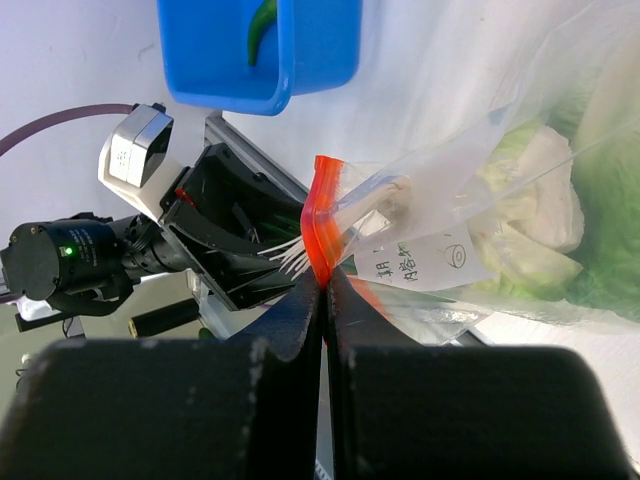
Input: Is the camera closer to point (548,338) than to point (387,337)?
Output: no
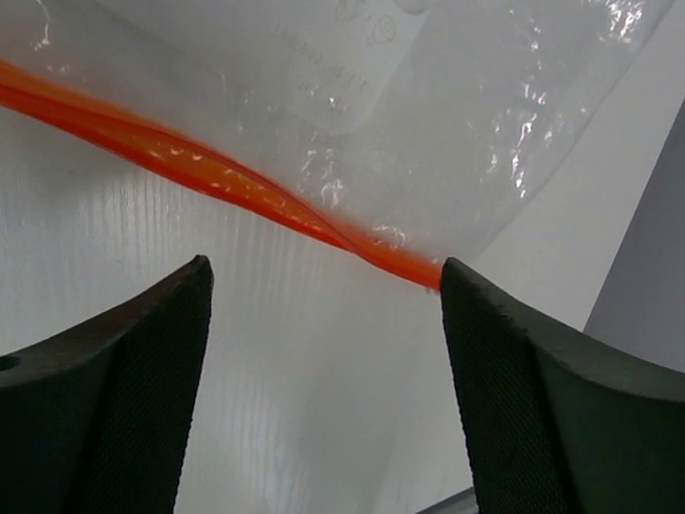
Input: Is the camera closer to point (423,236) than to point (182,359)?
Output: no
